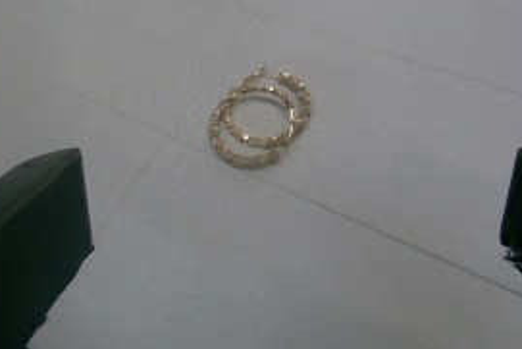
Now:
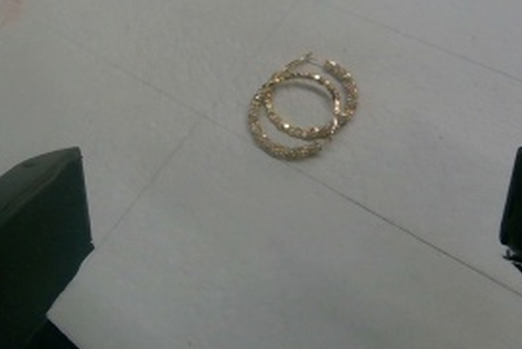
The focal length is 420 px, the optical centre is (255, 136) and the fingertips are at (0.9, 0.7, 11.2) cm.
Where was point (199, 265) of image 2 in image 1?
[170, 277]
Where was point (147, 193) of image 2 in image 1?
[117, 213]
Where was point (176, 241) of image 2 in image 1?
[146, 257]
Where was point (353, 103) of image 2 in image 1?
[307, 110]
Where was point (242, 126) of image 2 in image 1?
[204, 141]
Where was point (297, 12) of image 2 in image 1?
[251, 30]
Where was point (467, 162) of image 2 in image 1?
[417, 156]
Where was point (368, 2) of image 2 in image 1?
[316, 16]
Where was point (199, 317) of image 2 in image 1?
[172, 327]
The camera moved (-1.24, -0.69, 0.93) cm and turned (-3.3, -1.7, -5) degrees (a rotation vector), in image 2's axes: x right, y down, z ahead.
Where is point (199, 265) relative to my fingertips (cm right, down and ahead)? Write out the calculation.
In image 1: (170, 277)
Lens distortion: small
With the camera's turn undone = (170, 277) rotated by (3.3, 1.7, 5) degrees = (174, 243)
Parallax in x = 174 - 199 = -25 px
Pixels from centre = 174 - 255 = -81 px
Depth = (focal length * move right - pixels from centre * move ahead) / parallax = (420 * (-1.24) - (-81) * 0.93) / (-25) = (-520.8 - (-75.33)) / (-25) = -445.47 / (-25) = 17.8 cm
Right of the camera = (x - centre x) * depth / focal length = (199 - 255) * 17.8 / 420 = -2.4 cm
Down from the camera = (y - centre y) * depth / focal length = (265 - 136) * 17.8 / 420 = 5.5 cm
Offset = (right, down, depth) - fingertips = (-2.4, 5.5, 17.8) - (0.9, 0.7, 11.2) = (-3.3, 4.8, 6.6) cm
Between the fingers? no
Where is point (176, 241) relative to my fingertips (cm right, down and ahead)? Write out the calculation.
In image 1: (146, 257)
Lens distortion: small
With the camera's turn undone = (146, 257) rotated by (3.3, 1.7, 5) degrees = (152, 221)
Parallax in x = 152 - 176 = -24 px
Pixels from centre = 152 - 255 = -103 px
Depth = (focal length * move right - pixels from centre * move ahead) / parallax = (420 * (-1.24) - (-103) * 0.93) / (-24) = (-520.8 - (-95.79)) / (-24) = -425.01 / (-24) = 17.7 cm
Right of the camera = (x - centre x) * depth / focal length = (176 - 255) * 17.7 / 420 = -3.3 cm
Down from the camera = (y - centre y) * depth / focal length = (241 - 136) * 17.7 / 420 = 4.4 cm
Offset = (right, down, depth) - fingertips = (-3.3, 4.4, 17.7) - (0.9, 0.7, 11.2) = (-4.2, 3.7, 6.5) cm
Between the fingers? no
